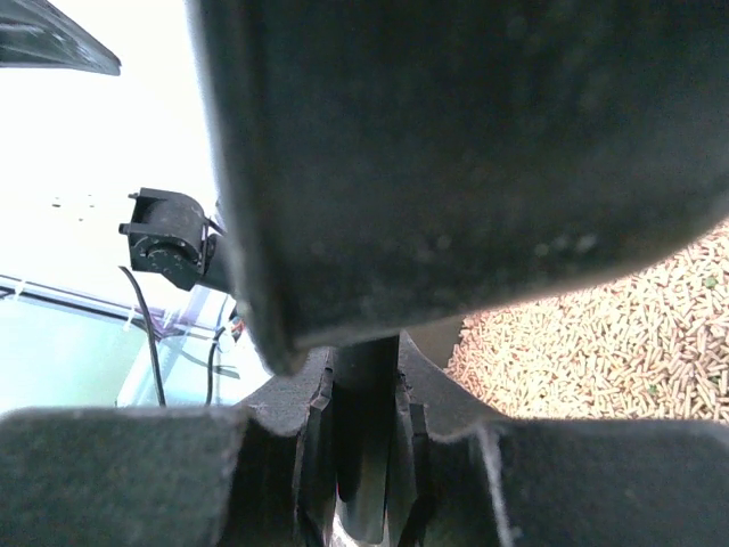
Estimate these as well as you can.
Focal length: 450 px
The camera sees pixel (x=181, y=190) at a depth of 761 millimetres.
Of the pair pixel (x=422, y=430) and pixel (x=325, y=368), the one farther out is pixel (x=325, y=368).
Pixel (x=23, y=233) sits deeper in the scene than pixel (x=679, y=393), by 526 millimetres.
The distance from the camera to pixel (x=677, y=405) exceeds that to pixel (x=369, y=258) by 97 millimetres.
